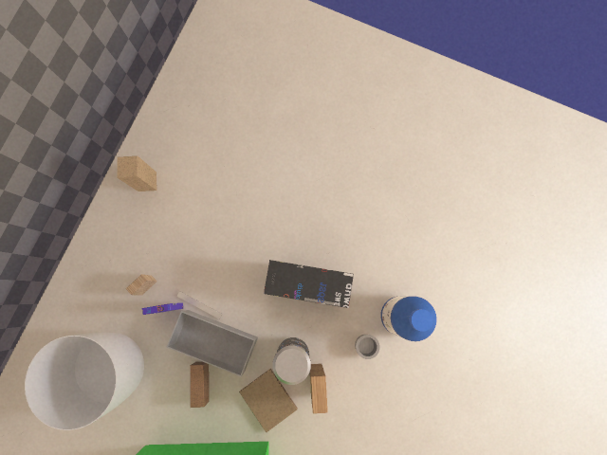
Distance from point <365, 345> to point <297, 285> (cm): 17 cm
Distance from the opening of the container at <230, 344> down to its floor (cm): 5 cm
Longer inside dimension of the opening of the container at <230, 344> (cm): 12 cm
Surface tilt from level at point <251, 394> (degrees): 0 degrees
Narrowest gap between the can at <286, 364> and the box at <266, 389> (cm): 2 cm
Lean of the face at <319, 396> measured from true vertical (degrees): 90 degrees
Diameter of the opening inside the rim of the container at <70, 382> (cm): 12 cm
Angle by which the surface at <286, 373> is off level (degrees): 0 degrees
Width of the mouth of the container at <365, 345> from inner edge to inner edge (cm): 3 cm
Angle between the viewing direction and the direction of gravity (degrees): 9 degrees
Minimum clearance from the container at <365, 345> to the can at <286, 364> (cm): 8 cm
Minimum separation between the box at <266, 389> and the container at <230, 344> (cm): 2 cm
